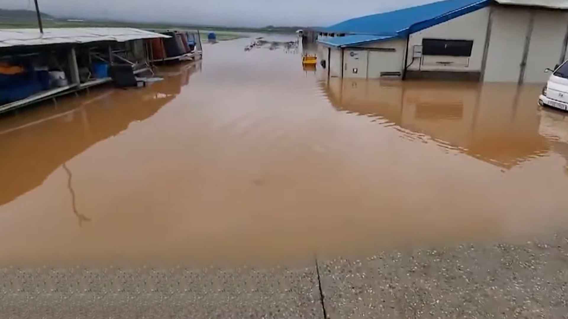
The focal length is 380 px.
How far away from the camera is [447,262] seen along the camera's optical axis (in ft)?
12.3

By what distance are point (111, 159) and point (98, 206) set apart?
1981mm

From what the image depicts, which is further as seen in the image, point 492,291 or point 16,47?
point 16,47

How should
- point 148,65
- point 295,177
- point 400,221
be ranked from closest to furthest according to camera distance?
point 400,221 < point 295,177 < point 148,65

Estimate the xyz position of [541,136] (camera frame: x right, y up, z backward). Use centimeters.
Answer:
(577, 52, -861)

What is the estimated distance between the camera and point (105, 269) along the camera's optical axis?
11.9 feet

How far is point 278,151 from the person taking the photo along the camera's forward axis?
23.5ft

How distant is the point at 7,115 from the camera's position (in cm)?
966

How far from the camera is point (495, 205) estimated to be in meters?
5.10

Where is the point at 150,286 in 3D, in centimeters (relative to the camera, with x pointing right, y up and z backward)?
(-118, -112, -338)

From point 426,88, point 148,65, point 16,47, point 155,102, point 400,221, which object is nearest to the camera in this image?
point 400,221

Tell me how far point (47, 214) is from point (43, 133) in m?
4.44

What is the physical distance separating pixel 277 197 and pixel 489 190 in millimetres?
3066

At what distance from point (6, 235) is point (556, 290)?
18.2 ft

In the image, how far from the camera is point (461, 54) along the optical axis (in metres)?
16.7

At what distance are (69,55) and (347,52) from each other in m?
10.9

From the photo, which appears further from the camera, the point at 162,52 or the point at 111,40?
the point at 162,52

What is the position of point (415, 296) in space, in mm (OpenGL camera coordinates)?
(1109, -1161, -3246)

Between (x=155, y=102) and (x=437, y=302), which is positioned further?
(x=155, y=102)

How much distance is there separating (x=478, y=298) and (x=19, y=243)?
4553 mm

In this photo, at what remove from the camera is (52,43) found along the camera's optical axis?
396 inches

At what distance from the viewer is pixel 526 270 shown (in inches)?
143

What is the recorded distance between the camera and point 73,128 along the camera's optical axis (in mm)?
8875
